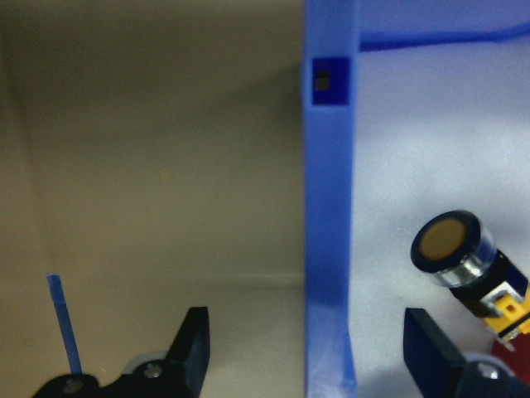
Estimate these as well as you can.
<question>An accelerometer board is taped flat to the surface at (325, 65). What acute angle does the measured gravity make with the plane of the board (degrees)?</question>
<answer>64</answer>
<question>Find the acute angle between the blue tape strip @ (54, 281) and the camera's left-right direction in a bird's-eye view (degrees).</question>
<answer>86</answer>
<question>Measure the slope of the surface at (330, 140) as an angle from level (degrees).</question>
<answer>4</answer>
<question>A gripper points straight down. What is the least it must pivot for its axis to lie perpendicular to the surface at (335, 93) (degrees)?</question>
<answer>26</answer>
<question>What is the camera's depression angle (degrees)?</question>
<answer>72</answer>
